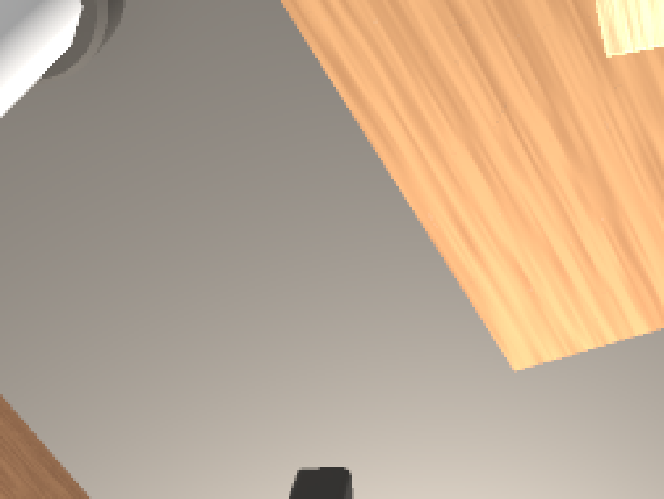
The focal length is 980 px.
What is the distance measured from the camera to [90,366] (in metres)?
0.564

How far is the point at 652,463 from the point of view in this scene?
20.54 inches

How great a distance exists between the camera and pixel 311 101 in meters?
0.429

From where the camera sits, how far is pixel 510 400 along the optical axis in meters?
0.515

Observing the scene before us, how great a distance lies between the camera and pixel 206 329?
528 millimetres

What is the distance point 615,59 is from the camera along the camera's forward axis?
382mm
